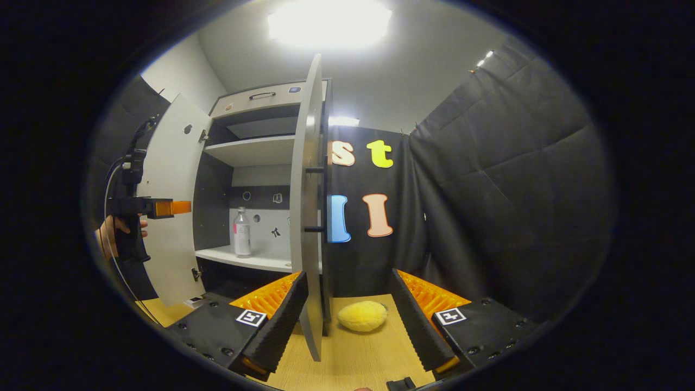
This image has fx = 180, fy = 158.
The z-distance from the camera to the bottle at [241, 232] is 53.6 cm.
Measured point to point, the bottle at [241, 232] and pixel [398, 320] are 77.4 cm apart.
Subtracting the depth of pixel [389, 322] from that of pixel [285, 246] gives 20.7 cm.
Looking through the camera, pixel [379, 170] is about 112.8 cm away.
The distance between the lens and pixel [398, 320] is 57.3 cm.
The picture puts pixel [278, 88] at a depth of 56.5 cm.
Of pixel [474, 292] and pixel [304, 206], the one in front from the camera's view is pixel [304, 206].
